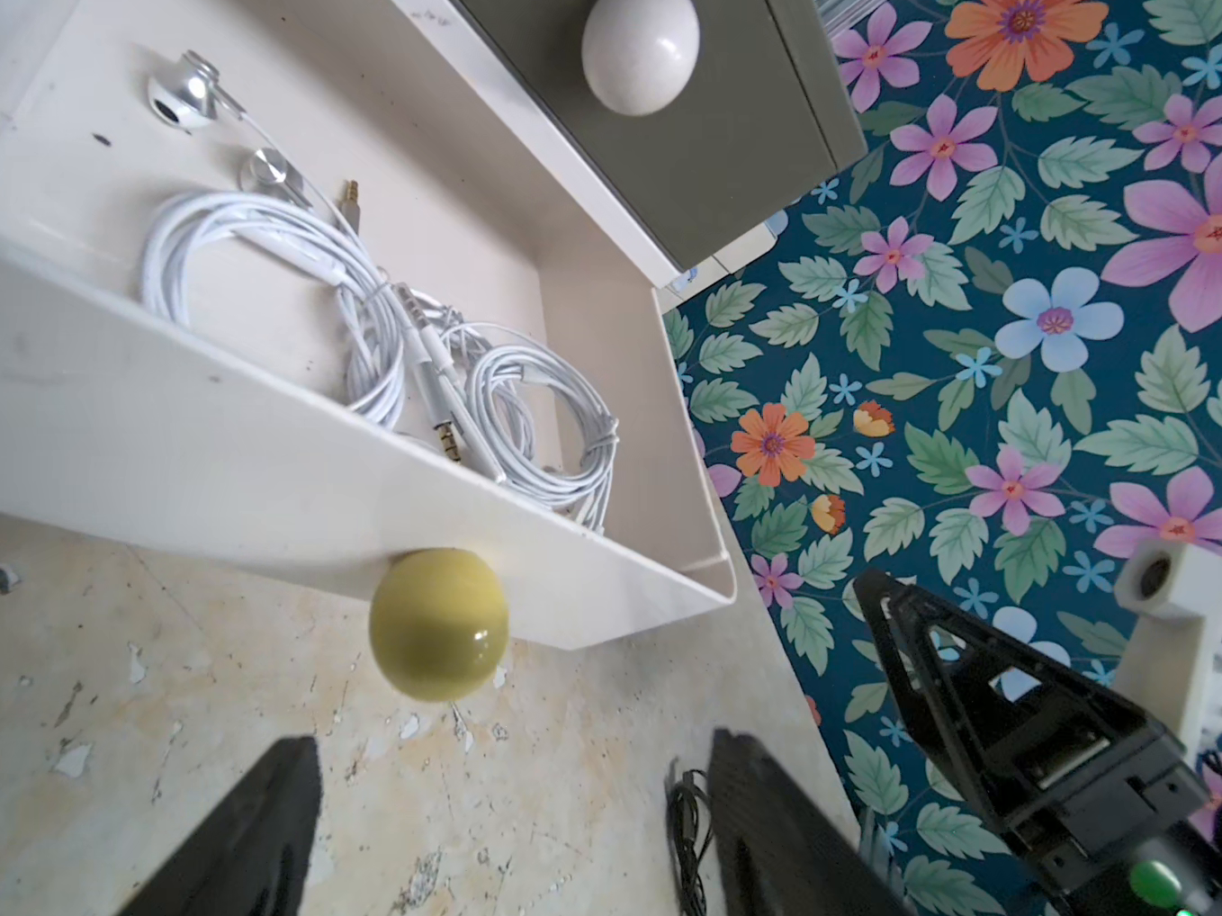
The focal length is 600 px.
The way the white earphones must go, vertically in the frame, to land at the yellow knob is down.
the way the white earphones has to move sideways to be horizontally centred in the shot: right.
